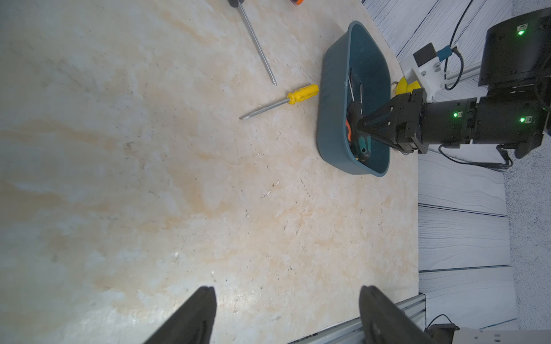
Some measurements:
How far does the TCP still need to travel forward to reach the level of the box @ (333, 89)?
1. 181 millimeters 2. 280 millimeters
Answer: 2. 280 millimeters
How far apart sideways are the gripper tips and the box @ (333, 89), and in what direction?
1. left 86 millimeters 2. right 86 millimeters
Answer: 2. right 86 millimeters
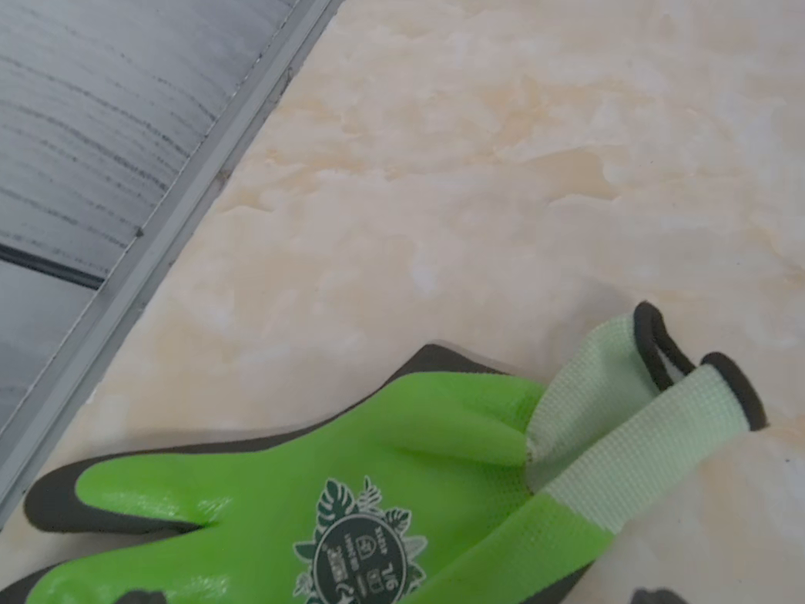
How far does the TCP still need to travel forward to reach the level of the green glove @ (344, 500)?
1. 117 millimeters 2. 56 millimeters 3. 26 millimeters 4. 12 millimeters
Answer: 2. 56 millimeters
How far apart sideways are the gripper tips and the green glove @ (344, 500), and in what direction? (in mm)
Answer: Left 11 millimeters.
